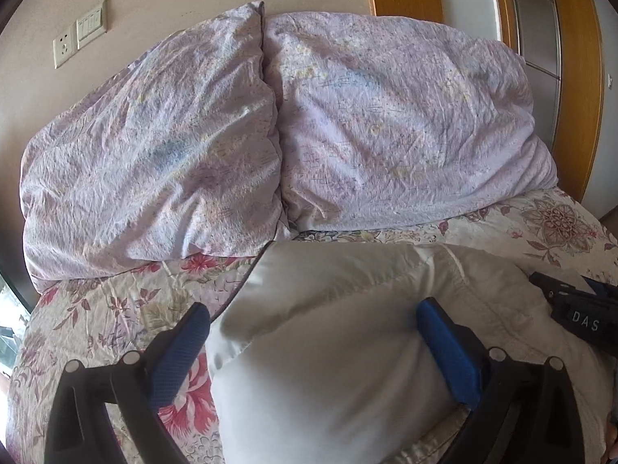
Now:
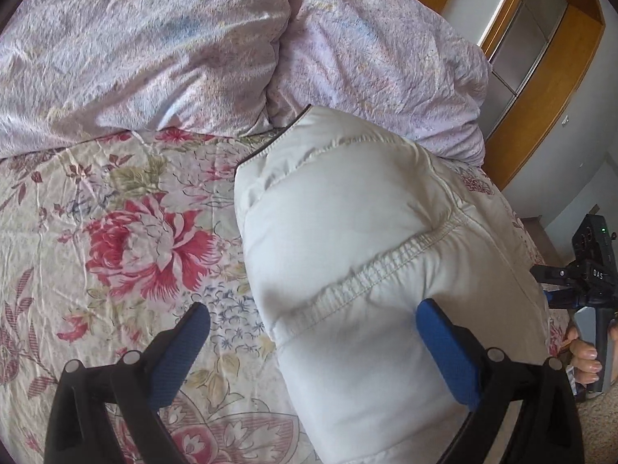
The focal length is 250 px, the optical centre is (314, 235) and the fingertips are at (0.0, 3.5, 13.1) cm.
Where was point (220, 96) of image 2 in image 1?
[225, 218]
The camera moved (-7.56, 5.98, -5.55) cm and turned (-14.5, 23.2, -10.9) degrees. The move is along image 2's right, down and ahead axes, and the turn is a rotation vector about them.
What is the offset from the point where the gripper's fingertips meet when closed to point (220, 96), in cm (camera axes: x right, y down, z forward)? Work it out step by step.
In image 1: (225, 218)
Lens distortion: too large to triangulate
Depth ≈ 25.7 cm
Right of the camera ≈ -11.6 cm
Down from the camera ≈ -17.1 cm
From the fingertips = (right, down, depth) − fingertips = (-11.6, -17.1, 25.7) − (0.0, 3.5, 13.1) = (-11.6, -20.6, 12.6) cm
If I closed now, would that point be between the fingertips? no
